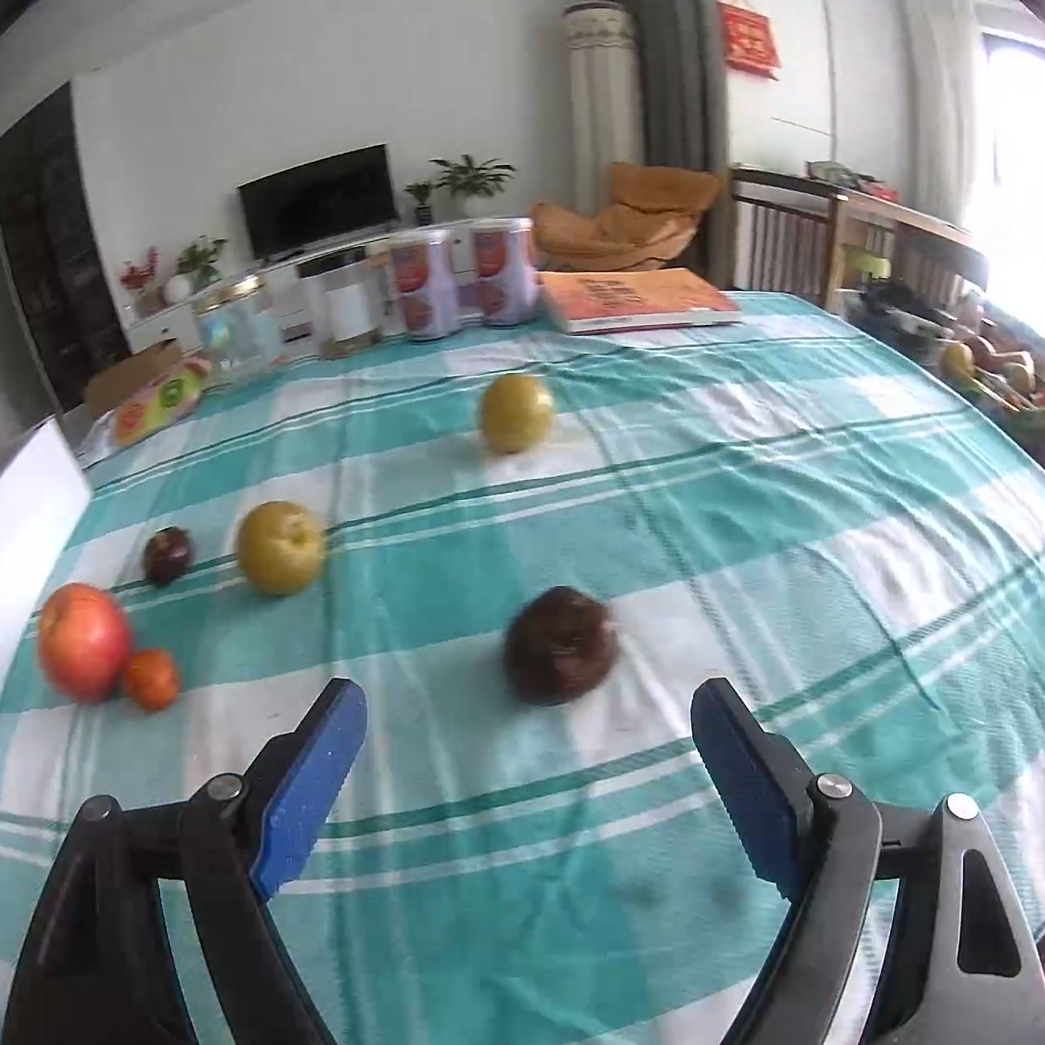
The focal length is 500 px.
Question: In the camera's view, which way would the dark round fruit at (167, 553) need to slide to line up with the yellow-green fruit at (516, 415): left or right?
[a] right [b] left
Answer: [a]

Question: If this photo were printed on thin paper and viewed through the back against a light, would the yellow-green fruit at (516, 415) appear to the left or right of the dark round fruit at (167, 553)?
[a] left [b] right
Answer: [a]

